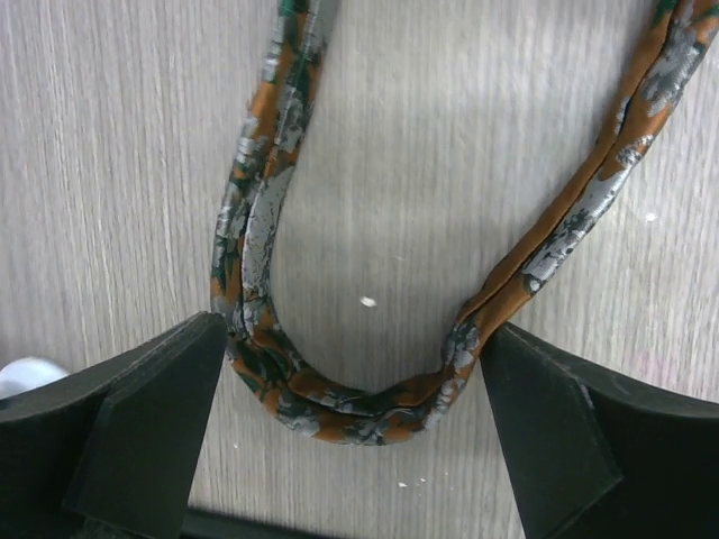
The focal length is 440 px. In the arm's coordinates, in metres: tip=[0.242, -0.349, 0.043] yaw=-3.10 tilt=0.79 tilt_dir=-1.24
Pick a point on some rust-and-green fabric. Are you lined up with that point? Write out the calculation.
Rust-and-green fabric: at (328, 410)
Spot straight below the gripper: (370, 309)
Error right in the image ~ -0.013 m
Error up in the image ~ -0.037 m
Image right, in the arm's axes = (cos(yaw), sin(yaw)) = (cos(-3.10), sin(-3.10)) = (-0.999, -0.042)
Image up, in the arm's axes = (-sin(yaw), cos(yaw)) = (0.042, -0.999)
Move = error right * image right + error up * image up = -0.013 * (-0.999, -0.042) + (-0.037) * (0.042, -0.999) = (0.011, 0.038) m
Goal = tip + move = (0.242, -0.349) + (0.011, 0.038) = (0.253, -0.311) m
Length of the move = sqrt(0.011**2 + 0.038**2) = 0.040 m
Lined up (within 0.02 m)? 0.040 >= 0.02, so no
